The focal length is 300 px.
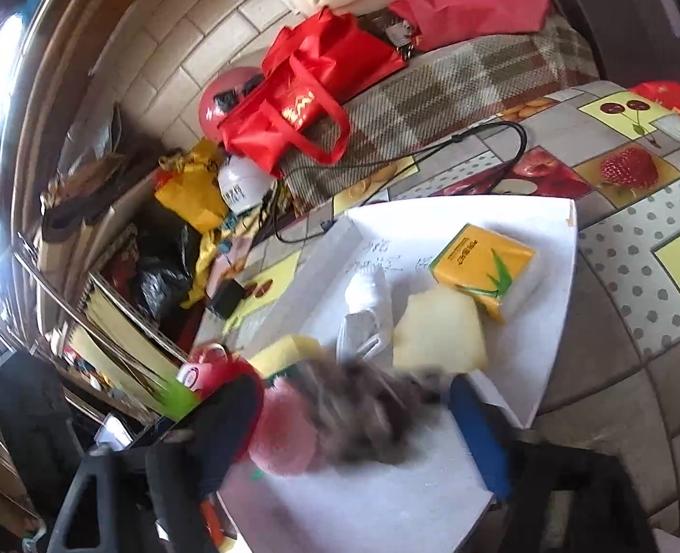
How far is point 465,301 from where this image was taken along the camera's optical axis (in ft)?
0.558

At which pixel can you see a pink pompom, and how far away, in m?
(284, 435), 0.164 m

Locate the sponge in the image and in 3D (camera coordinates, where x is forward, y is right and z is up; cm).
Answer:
[289, 349], at (21.8, -3.9, -5.5)

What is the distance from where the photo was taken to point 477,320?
0.527 ft

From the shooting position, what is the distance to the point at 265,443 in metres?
0.162

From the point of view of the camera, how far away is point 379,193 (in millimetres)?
417

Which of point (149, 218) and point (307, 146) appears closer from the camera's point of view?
point (307, 146)

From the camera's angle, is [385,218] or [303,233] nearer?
[385,218]

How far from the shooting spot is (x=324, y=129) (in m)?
0.522

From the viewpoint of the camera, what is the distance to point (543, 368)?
5.09 inches

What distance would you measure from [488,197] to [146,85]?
3.766 ft

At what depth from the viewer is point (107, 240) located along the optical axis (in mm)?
768

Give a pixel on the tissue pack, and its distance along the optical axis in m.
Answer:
[483, 263], 0.177 m

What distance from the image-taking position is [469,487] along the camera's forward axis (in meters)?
0.107

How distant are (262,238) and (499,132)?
553mm

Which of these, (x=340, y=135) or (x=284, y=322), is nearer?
(x=284, y=322)

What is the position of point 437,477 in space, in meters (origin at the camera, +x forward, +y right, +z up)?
(0.122, 0.050, -0.104)

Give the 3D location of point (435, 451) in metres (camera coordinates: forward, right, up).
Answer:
(0.133, 0.051, -0.093)

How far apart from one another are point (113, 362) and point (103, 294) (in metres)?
0.566

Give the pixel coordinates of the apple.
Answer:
[213, 373]

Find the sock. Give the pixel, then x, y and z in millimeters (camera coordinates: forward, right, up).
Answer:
[368, 292], at (222, 22, -12)

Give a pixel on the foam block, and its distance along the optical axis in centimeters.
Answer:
(440, 332), 16.9 centimeters

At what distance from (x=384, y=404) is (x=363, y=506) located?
0.235 feet
